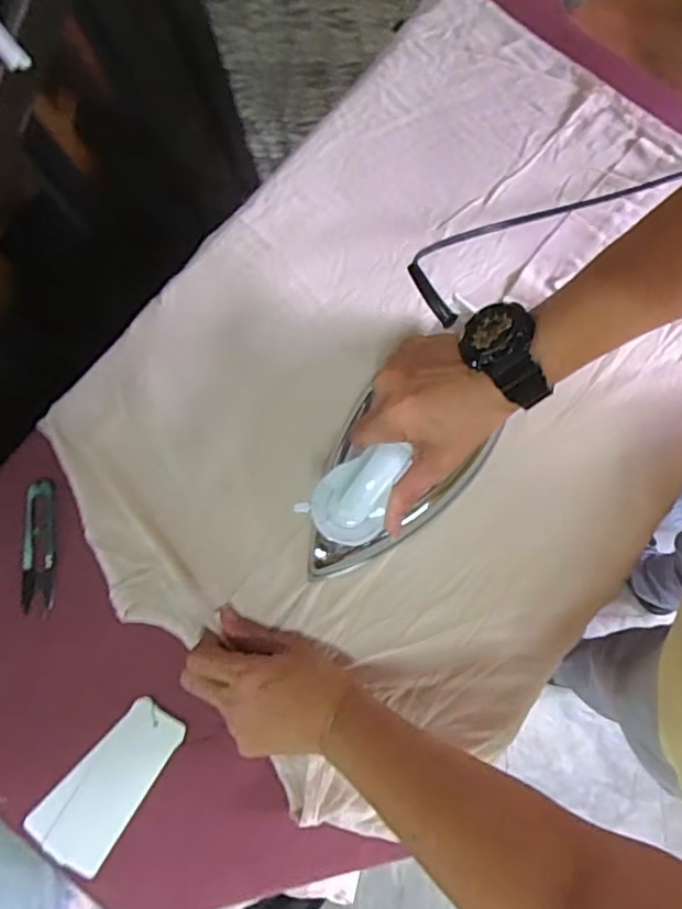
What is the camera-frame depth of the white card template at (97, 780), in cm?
48.0
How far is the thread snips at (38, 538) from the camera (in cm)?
50.7
